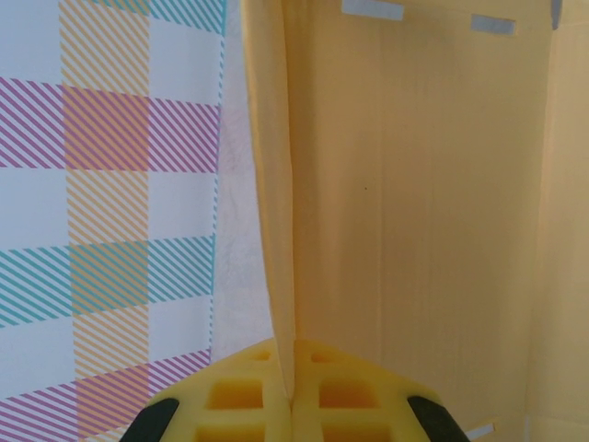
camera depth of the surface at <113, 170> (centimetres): 42.0
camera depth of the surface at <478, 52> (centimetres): 10.9
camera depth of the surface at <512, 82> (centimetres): 11.3
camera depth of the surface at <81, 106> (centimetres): 38.9
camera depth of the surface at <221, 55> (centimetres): 45.8
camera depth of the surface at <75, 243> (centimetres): 41.4
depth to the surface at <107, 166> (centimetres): 41.5
